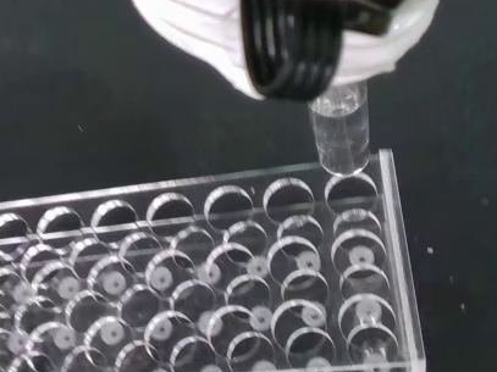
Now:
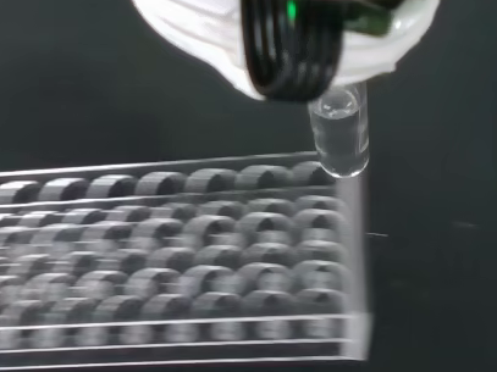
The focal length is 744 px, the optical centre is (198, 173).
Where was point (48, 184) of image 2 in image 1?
[45, 216]
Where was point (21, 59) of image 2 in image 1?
[9, 72]
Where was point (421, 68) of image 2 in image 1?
[466, 53]
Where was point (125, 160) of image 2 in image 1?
[130, 181]
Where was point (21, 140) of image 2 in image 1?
[14, 166]
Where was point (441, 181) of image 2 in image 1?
out of view
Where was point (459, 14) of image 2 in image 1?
out of view
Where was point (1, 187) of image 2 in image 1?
out of view
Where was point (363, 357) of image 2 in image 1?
out of view
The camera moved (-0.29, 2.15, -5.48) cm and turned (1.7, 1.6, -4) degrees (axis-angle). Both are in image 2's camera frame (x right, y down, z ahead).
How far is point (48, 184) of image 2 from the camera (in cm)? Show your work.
Match in image 1: (45, 216)
Lens distortion: small
Corrected for the turn = (45, 216) rotated by (-1.7, -1.6, 4) degrees = (19, 227)
Parallax in y = 227 - 184 = 43 px
Pixels from centre = 227 - 173 = 54 px
Depth = (focal length × move down - pixels from centre × move ahead) / parallax = (744 × 2.15 - 54 × (-5.48)) / 43 = (1599.6 - (-295.92)) / 43 = 1895.52 / 43 = 44.1 cm
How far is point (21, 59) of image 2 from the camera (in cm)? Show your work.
Match in image 1: (9, 72)
Lens distortion: small
Corrected for the turn = (9, 72) rotated by (-1.7, -1.6, 4) degrees = (-6, 80)
Parallax in x = -6 - 21 = -27 px
Pixels from centre = -6 - 198 = -204 px
Depth = (focal length × move right - pixels from centre × move ahead) / parallax = (744 × (-0.29) - (-204) × (-5.48)) / (-27) = (-215.76 - 1117.92) / (-27) = -1333.68 / (-27) = 49.4 cm
